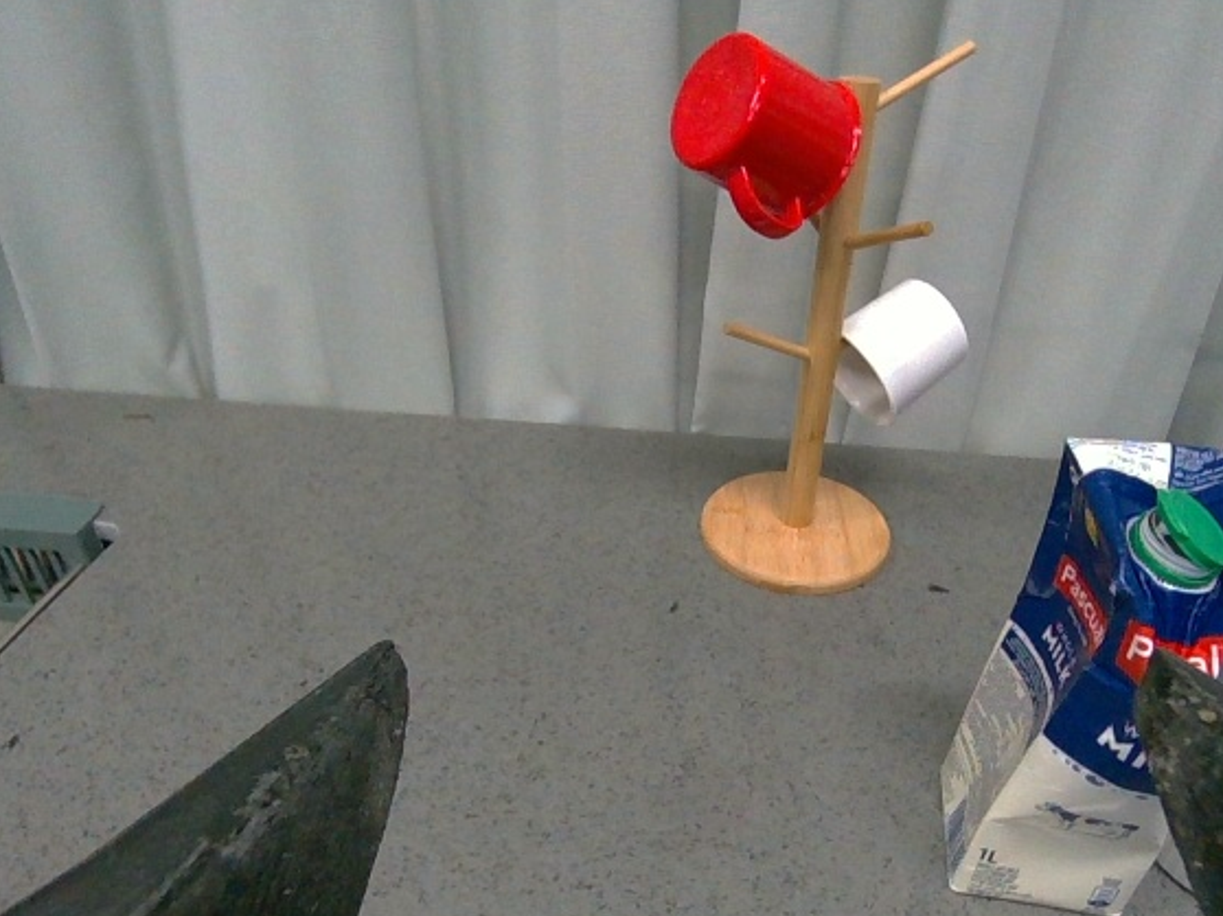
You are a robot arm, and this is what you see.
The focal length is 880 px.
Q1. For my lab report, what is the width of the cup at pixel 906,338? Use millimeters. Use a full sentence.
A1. Side to side, the width of the cup at pixel 906,338 is about 61 mm.

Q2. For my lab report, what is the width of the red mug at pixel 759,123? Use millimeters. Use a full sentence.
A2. Side to side, the width of the red mug at pixel 759,123 is about 92 mm.

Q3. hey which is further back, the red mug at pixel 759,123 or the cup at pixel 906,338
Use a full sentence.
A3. Depth comparison of the red mug at pixel 759,123 and the cup at pixel 906,338: the farther is the cup.

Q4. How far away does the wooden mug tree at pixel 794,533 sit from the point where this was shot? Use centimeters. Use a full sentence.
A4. The wooden mug tree at pixel 794,533 appears at a camera distance of 58.8 cm.

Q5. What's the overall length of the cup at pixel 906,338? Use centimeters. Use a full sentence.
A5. The actual length of the cup at pixel 906,338 is close to 8.9 cm.

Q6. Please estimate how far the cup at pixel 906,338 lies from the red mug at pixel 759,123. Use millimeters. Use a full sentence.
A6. A string stretched from the cup at pixel 906,338 to the red mug at pixel 759,123 would measure 169 mm.

